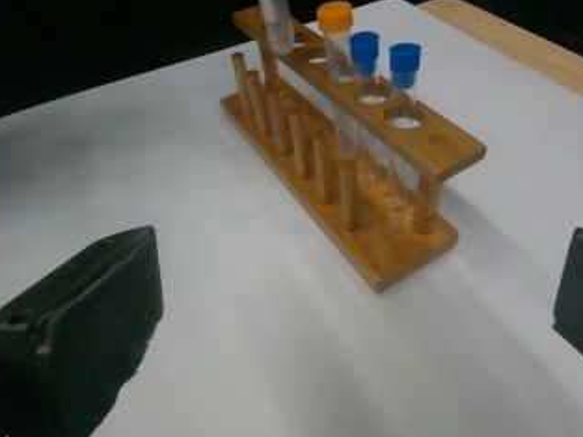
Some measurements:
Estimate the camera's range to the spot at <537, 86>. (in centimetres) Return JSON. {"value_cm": 37.4}
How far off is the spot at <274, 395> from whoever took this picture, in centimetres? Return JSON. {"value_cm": 21.7}
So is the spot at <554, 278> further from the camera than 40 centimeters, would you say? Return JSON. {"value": false}
